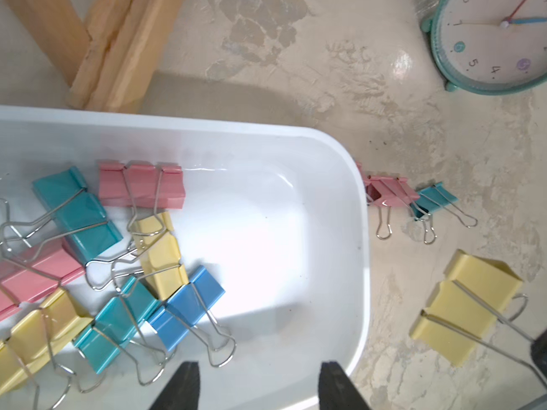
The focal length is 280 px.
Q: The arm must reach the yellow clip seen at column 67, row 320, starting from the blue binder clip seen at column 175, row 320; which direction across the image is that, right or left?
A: Left
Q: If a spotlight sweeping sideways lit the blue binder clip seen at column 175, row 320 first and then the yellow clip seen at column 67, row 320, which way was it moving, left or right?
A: Left
